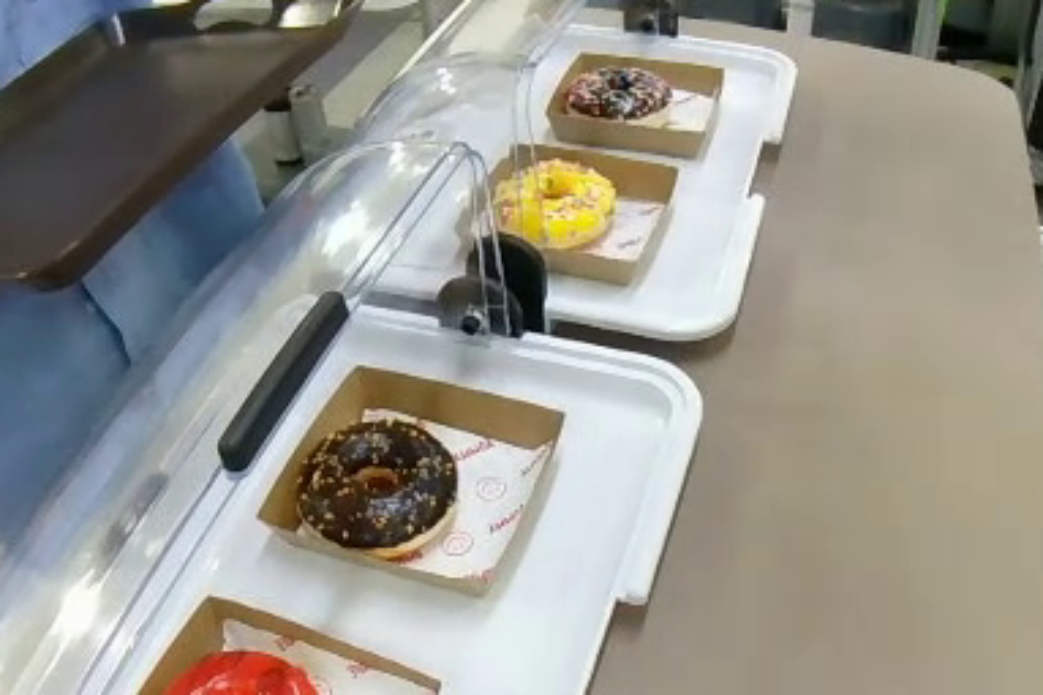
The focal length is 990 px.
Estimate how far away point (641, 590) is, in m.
0.509
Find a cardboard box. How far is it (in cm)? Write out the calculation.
Position in the image: (491, 415)
Opposite edges: (303, 441), (536, 510)
Apparent size = √((536 - 303)² + (510 - 441)²) = 243 px
True size ≈ 14.5 cm
Distance from the camera = focal length · true size / apparent size = 990 · 14.5 / 243 = 59.1 cm
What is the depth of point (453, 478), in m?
0.554
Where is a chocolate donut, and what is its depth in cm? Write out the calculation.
Position in the image: (382, 481)
Opposite edges: (300, 489), (456, 489)
Apparent size = 456 - 300 = 156 px
True size ≈ 8.8 cm
Distance from the camera = focal length · true size / apparent size = 990 · 8.8 / 156 = 55.8 cm
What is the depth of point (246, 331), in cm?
39.6
